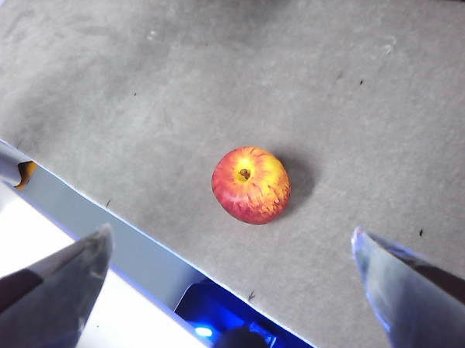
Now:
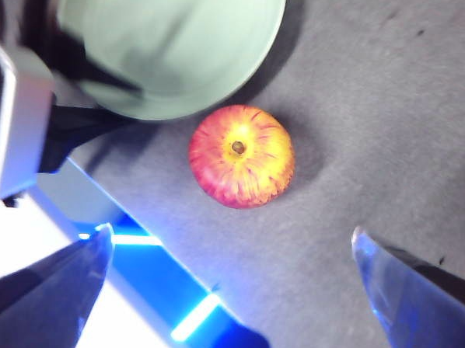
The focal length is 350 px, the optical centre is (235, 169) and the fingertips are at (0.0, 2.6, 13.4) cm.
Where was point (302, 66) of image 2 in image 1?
[285, 121]
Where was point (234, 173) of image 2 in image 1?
[244, 189]
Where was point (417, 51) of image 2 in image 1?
[362, 94]
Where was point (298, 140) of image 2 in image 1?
[292, 170]
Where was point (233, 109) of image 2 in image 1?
[237, 149]
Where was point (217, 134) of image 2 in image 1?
[229, 167]
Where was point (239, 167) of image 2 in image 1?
[247, 184]
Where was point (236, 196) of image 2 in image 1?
[248, 204]
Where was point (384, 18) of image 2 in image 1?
[334, 79]
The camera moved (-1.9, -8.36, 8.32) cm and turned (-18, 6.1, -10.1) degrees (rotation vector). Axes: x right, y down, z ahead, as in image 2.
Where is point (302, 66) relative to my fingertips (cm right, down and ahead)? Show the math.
Same point in image 1: (285, 121)
Lens distortion: small
Corrected for the turn = (285, 121) rotated by (18, -6.1, 10.1) degrees = (269, 9)
Disparity in y = 9 - 66 = -57 px
Pixels from centre = 9 - 169 = -160 px
Depth = (focal length * move down - pixels from centre * move ahead) / disparity = (350 * (-8.36) - (-160) * 8.32) / (-57) = (-2926 - (-1331.2)) / (-57) = -1594.8 / (-57) = 28.0 cm
Right of the camera = (x - centre x) * depth / focal length = (302 - 235) * 28.0 / 350 = 5.4 cm
Down from the camera = (y - centre y) * depth / focal length = (66 - 169) * 28.0 / 350 = -8.2 cm
Offset = (right, down, depth) - fingertips = (5.4, -8.2, 28.0) - (0.0, 2.6, 13.4) = (5.4, -10.8, 14.6) cm
Between the fingers? no
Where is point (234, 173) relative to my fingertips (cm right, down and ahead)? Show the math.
Same point in image 1: (244, 189)
Lens distortion: small
Corrected for the turn = (244, 189) rotated by (18, -6.1, 10.1) degrees = (212, 75)
Disparity in y = 75 - 173 = -98 px
Pixels from centre = 75 - 169 = -94 px
Depth = (focal length * move down - pixels from centre * move ahead) / disparity = (350 * (-8.36) - (-94) * 8.32) / (-98) = (-2926 - (-782.08)) / (-98) = -2143.92 / (-98) = 21.9 cm
Right of the camera = (x - centre x) * depth / focal length = (234 - 235) * 21.9 / 350 = -0.1 cm
Down from the camera = (y - centre y) * depth / focal length = (173 - 169) * 21.9 / 350 = 0.3 cm
Offset = (right, down, depth) - fingertips = (-0.1, 0.3, 21.9) - (0.0, 2.6, 13.4) = (-0.1, -2.3, 8.5) cm
Between the fingers? no
